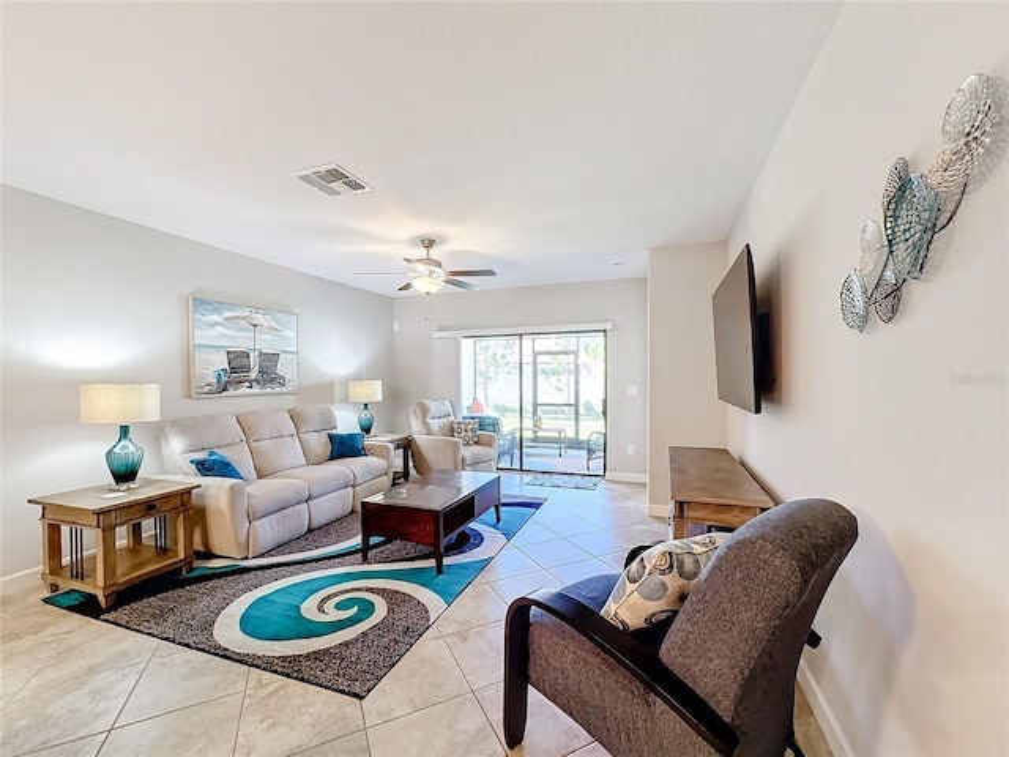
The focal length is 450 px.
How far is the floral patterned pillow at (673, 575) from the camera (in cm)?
134.8
